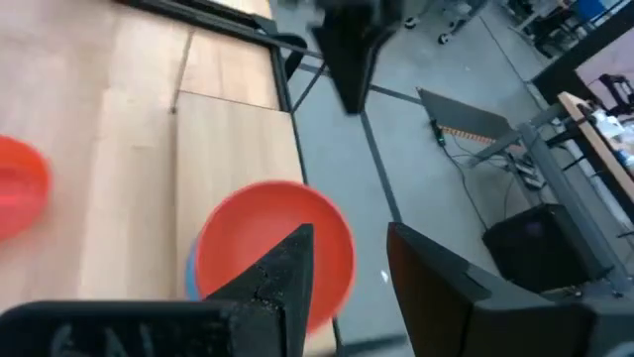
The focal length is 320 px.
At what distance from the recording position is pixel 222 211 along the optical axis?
308mm

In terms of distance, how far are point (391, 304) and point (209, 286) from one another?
147.9 centimetres

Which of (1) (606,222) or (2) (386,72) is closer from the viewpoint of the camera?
(1) (606,222)

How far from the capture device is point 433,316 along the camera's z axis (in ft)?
0.24

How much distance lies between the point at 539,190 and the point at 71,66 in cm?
295.4

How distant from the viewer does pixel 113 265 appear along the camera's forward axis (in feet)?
1.25

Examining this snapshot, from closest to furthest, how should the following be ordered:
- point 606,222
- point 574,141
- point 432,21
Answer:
point 606,222 → point 574,141 → point 432,21

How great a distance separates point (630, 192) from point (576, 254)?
449mm

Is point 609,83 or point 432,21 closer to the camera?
point 609,83

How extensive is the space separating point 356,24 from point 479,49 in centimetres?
483.0

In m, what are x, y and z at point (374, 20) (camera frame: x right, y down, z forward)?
(0.038, -0.109, 0.216)

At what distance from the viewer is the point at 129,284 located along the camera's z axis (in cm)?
38.1

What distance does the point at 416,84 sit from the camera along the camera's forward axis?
2874mm

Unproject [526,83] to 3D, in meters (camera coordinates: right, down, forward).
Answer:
(2.960, -1.384, 4.504)

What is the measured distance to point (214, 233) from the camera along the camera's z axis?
0.30 m

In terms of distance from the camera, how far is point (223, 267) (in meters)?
0.31

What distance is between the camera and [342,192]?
179.6 cm
